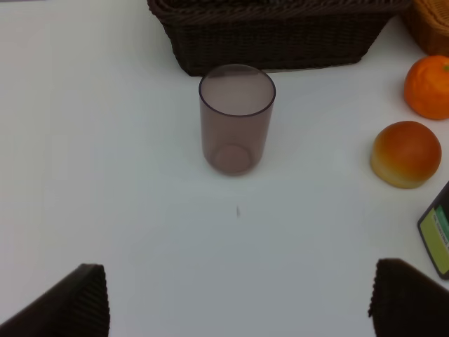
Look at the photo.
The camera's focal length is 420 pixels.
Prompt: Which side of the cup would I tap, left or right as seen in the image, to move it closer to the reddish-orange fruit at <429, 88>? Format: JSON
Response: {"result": "left"}

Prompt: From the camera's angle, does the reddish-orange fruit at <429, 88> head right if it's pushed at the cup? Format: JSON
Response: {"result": "no"}

